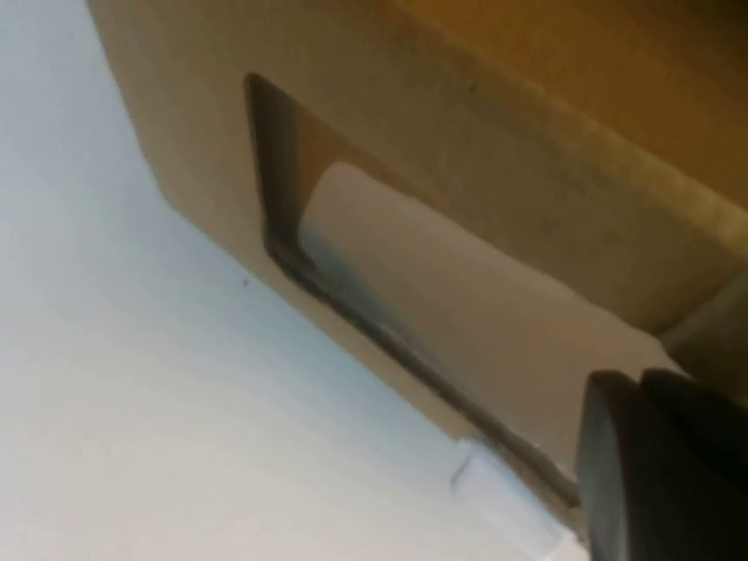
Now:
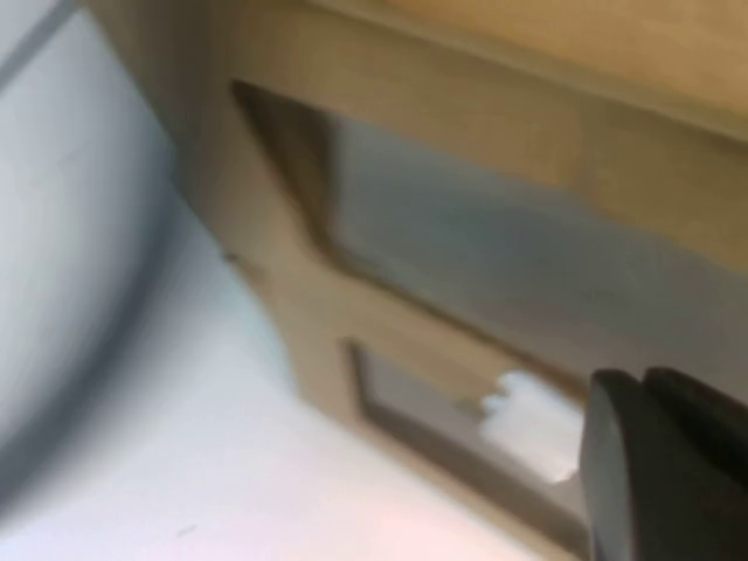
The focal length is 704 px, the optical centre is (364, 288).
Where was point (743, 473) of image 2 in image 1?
on the gripper
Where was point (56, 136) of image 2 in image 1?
out of view
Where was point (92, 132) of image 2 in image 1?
out of view
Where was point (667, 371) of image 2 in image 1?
on the gripper
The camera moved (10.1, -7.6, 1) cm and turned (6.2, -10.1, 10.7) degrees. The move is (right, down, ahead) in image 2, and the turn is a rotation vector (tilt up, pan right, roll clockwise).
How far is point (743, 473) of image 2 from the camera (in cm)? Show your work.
Same point in image 1: it moves with the camera, so can't triangulate
Estimated depth ~ 8.4 cm
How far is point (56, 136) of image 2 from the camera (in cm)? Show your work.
Same point in image 1: out of view, so can't triangulate
Estimated depth ~ 58.5 cm
